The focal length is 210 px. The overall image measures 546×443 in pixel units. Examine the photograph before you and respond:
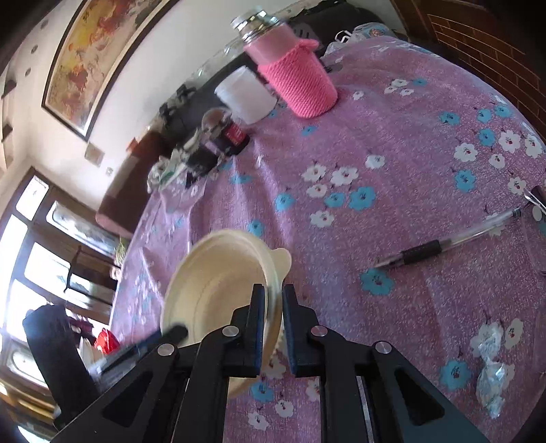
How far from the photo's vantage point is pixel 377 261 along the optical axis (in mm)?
142

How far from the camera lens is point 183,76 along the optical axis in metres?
1.22

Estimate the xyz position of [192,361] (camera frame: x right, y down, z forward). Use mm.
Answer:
(-29, 47, 64)

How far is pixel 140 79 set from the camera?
1.15 m

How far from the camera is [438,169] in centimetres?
13.2

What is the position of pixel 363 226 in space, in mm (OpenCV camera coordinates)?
(78, -8, 162)

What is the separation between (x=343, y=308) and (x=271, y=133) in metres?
0.29

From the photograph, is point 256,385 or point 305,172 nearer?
point 256,385

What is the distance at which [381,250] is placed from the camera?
0.468 ft

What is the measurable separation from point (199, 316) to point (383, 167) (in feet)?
0.75

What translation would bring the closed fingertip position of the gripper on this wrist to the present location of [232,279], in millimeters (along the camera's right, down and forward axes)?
(-34, 3, 54)

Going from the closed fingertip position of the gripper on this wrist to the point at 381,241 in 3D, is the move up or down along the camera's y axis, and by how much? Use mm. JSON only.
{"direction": "up", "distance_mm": 32}

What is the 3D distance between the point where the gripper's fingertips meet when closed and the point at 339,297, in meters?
0.06

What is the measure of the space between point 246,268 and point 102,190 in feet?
10.90

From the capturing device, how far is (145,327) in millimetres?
307

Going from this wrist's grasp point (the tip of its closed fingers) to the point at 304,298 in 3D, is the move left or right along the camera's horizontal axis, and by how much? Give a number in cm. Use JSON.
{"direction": "right", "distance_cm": 2.7}

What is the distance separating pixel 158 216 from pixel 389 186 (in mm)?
534

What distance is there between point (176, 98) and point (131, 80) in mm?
525

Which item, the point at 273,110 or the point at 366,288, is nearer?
the point at 366,288

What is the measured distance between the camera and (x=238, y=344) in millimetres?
73

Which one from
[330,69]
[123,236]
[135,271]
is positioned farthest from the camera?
[123,236]

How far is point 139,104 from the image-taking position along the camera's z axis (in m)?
1.37

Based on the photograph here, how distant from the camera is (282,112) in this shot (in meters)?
0.34

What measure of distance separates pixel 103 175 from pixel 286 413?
312.3 centimetres

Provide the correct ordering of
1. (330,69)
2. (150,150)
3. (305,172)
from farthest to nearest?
(150,150), (330,69), (305,172)

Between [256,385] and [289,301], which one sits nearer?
[289,301]

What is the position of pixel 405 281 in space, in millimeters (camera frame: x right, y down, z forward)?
(94, 32, 121)
